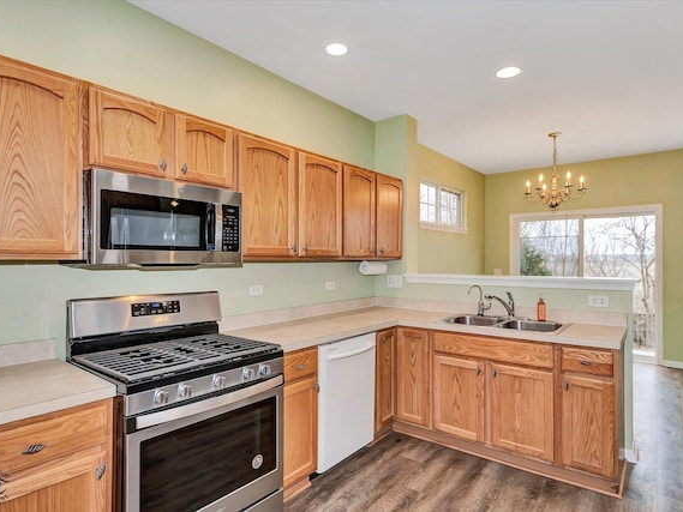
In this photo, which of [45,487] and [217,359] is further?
[217,359]

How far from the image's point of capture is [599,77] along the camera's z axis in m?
3.08

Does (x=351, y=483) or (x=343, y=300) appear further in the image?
(x=343, y=300)

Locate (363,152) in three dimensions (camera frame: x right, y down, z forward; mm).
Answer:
(210, -999, 3992)

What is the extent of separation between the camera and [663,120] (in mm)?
3994

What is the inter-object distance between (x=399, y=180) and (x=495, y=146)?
1903 millimetres

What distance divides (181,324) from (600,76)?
11.2 feet

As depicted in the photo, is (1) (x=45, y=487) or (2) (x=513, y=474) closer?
(1) (x=45, y=487)

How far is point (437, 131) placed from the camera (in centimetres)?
445

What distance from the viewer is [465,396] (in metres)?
2.88

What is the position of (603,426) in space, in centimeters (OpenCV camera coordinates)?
(152, 99, 236)

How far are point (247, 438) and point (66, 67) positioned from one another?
2.00 metres

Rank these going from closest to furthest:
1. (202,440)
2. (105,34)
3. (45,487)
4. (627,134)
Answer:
1. (45,487)
2. (202,440)
3. (105,34)
4. (627,134)

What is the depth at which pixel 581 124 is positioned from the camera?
413 centimetres

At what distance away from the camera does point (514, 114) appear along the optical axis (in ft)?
12.8

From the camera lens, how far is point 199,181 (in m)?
2.21

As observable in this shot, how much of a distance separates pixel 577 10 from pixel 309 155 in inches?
70.1

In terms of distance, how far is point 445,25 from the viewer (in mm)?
2454

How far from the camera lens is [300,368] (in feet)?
7.84

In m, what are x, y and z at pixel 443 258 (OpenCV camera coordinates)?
(1.36, 0.03, 5.49)

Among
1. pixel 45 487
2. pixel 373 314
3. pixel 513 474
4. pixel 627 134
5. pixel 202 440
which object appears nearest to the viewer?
pixel 45 487

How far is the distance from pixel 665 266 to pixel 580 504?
4.07 meters

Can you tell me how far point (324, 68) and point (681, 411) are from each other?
4.22 m
